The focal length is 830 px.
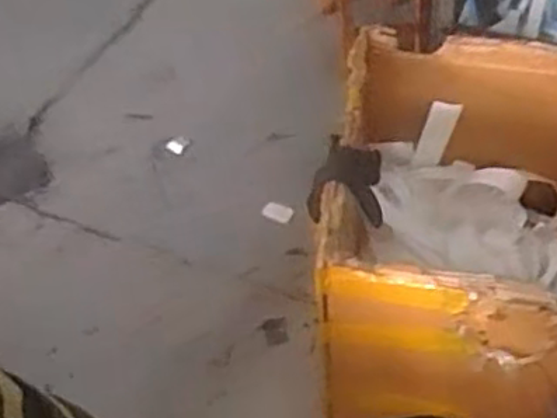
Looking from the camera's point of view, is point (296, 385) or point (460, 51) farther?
point (296, 385)

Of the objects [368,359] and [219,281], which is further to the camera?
[219,281]

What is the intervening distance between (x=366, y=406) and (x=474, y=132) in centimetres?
45.7

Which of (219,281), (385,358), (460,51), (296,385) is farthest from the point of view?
(219,281)

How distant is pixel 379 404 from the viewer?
1.15 meters

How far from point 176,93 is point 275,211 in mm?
461

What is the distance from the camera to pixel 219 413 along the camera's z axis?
1566mm

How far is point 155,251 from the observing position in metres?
1.85

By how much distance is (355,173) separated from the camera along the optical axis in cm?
99.4

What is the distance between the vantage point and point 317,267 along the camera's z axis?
0.93 meters

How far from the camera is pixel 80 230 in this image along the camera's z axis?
75.68 inches

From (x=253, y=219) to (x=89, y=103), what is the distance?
0.59 m

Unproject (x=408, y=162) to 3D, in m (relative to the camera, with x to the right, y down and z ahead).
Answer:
(0.212, -0.077, 1.341)

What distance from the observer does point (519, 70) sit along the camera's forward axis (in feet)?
3.88

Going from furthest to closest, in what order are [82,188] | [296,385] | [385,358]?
[82,188]
[296,385]
[385,358]

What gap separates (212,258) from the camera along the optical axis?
5.933 feet

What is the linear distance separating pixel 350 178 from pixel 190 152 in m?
1.10

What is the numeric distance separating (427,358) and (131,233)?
1.01m

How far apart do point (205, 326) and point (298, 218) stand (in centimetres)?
32.4

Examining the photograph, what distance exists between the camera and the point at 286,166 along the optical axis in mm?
1965

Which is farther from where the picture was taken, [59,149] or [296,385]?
[59,149]

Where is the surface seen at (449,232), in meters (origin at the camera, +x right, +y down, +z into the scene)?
(0.256, 0.035, 1.225)

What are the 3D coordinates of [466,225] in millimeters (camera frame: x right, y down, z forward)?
(284, 24, 1237)
